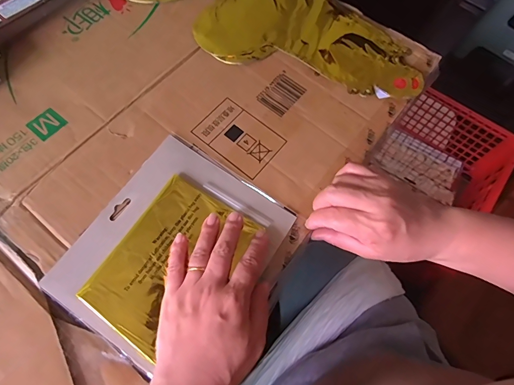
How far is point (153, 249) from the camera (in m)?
0.335
